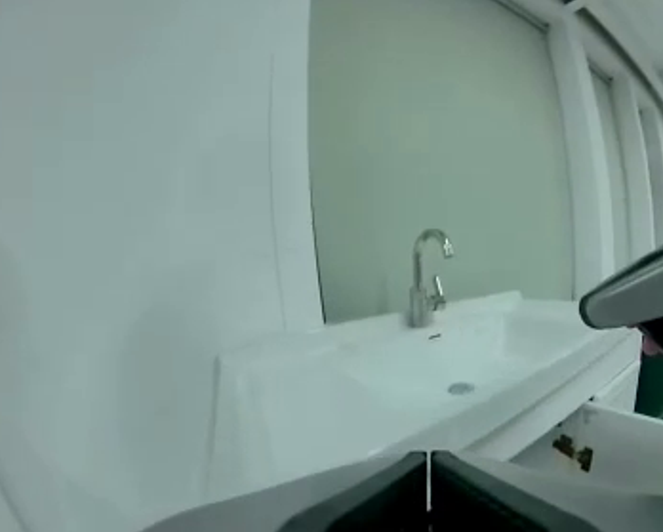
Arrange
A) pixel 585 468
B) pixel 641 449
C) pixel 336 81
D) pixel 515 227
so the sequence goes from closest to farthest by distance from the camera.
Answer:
pixel 641 449 < pixel 585 468 < pixel 336 81 < pixel 515 227

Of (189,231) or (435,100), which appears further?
(435,100)

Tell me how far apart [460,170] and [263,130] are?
747 millimetres

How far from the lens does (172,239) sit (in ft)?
2.178

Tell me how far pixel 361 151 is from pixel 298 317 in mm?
579

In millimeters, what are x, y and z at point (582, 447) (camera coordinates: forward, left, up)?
(363, -496, -370)

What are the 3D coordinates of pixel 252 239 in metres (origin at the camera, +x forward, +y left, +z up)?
(0.712, 0.185, 0.064)

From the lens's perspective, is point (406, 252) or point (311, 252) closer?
point (311, 252)

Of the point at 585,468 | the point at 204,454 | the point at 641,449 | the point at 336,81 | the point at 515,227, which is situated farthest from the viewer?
the point at 515,227

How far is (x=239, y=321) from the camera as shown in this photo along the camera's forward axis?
2.261ft

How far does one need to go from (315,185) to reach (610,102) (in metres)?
2.662

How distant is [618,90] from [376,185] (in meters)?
2.598

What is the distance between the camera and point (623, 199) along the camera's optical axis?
5.116 feet

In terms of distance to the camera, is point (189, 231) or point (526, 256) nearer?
point (189, 231)

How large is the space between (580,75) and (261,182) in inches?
75.01

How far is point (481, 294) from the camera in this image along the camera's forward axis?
106.5 cm

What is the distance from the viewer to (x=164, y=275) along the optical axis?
654 mm

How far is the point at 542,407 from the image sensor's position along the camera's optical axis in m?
0.305

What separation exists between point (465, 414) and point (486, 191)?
3.665ft

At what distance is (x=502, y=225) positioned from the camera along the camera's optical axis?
1123mm

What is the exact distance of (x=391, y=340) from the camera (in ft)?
2.298

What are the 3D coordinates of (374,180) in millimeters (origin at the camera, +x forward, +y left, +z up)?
(965, -132, 288)

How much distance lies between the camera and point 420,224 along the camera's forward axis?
1.001 meters
